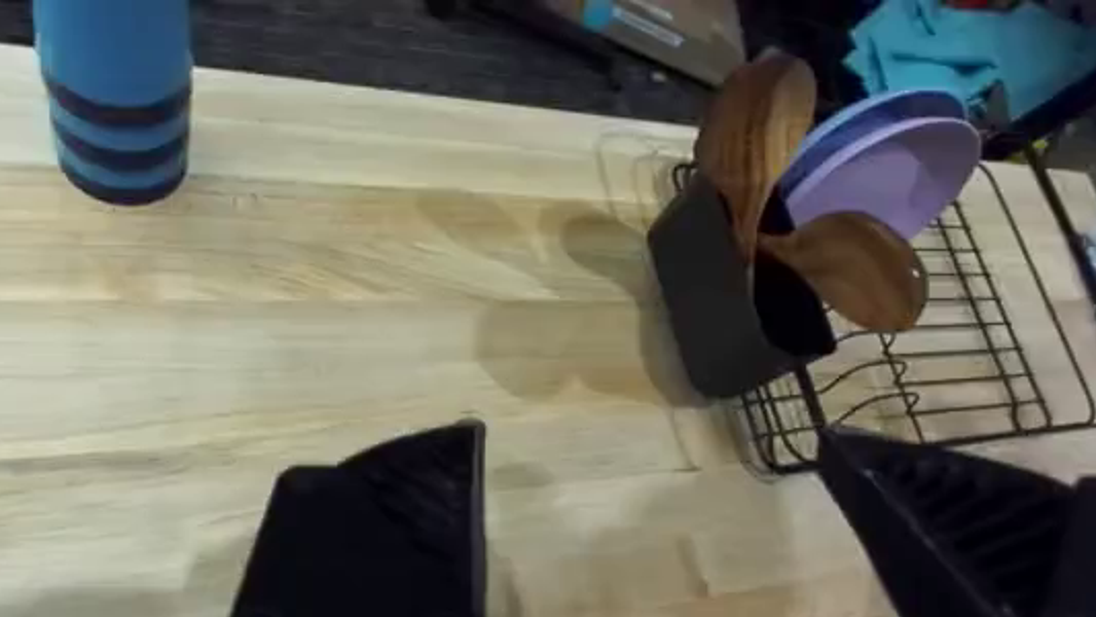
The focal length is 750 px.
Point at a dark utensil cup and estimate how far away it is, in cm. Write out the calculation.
Position in the image: (751, 330)
Endpoints: (686, 187), (772, 378)
Size in pixels = sqrt((772 - 686)^2 + (378 - 187)^2) = 209 px
Actual size: about 14.2 cm
Distance from the camera = focal length * actual size / size in pixels = 750 * 14.2 / 209 = 51.0 cm
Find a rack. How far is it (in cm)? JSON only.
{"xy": [893, 393], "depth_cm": 67.1}
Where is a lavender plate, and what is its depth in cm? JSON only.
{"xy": [893, 177], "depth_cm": 62.5}
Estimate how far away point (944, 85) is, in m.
2.009
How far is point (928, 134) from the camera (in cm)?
58.8
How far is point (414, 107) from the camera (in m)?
0.580
